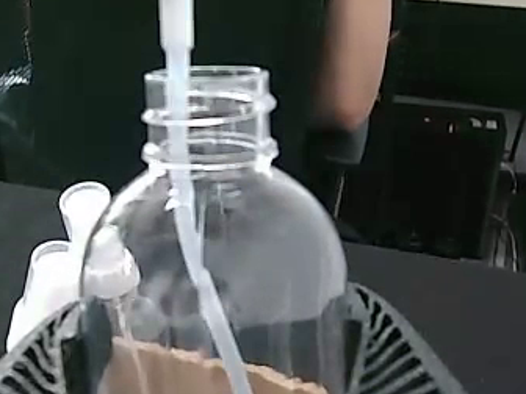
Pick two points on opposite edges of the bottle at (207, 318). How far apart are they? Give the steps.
Actual span ≈ 4.1 cm
Edges: (86, 318), (342, 318)
Span in pixels = 342 - 86 = 256 px
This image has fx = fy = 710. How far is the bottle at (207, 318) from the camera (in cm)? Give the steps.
Depth = focal length * actual span / span in pixels = 710 * 4.1 / 256 = 11.4 cm
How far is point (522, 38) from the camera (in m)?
1.429
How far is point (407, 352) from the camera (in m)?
0.108
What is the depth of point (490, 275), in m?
0.440
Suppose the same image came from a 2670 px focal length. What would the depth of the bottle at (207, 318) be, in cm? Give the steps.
Depth = focal length * actual span / span in pixels = 2670 * 4.1 / 256 = 42.8 cm
